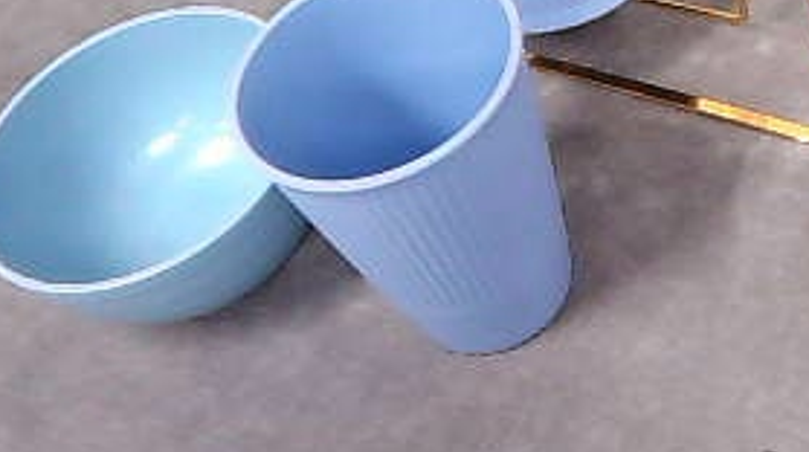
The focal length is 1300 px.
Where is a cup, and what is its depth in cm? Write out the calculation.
Position in the image: (384, 99)
Edges: (288, 194), (544, 130)
Span in pixels = √((544 − 288)² + (194 − 130)²) = 264 px
True span ≈ 7.1 cm
Distance = focal length × true span ÷ span in pixels = 1300 × 7.1 ÷ 264 = 35.0 cm
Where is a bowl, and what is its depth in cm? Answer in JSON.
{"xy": [120, 201], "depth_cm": 47.4}
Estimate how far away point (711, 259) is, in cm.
41.6
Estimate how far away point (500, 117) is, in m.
0.333
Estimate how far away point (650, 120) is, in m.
0.456
